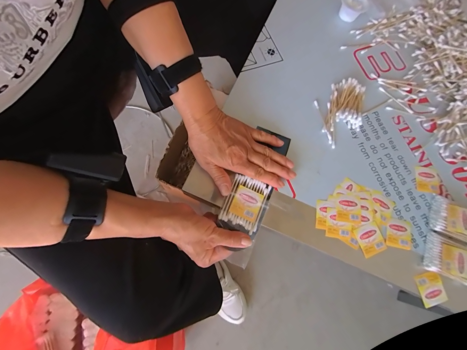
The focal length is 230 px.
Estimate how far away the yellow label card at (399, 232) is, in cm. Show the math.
Edges: (399, 219), (399, 248)
Actual span: about 4.4 cm
Span in the image = 248 - 219 = 29 px
Distance = focal length * actual span / span in the image = 230 * 4.4 / 29 = 34.9 cm
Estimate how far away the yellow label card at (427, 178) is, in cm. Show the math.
Edges: (427, 167), (427, 192)
Actual span: about 4.2 cm
Span in the image = 192 - 167 = 25 px
Distance = focal length * actual span / span in the image = 230 * 4.2 / 25 = 38.6 cm
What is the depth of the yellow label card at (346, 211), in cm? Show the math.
Edges: (352, 194), (352, 224)
Actual span: about 4.5 cm
Span in the image = 224 - 194 = 30 px
Distance = focal length * actual span / span in the image = 230 * 4.5 / 30 = 34.5 cm
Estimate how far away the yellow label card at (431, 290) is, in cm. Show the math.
Edges: (425, 272), (437, 304)
Actual span: about 5.2 cm
Span in the image = sqrt((437 - 425)^2 + (304 - 272)^2) = 34 px
Distance = focal length * actual span / span in the image = 230 * 5.2 / 34 = 35.2 cm
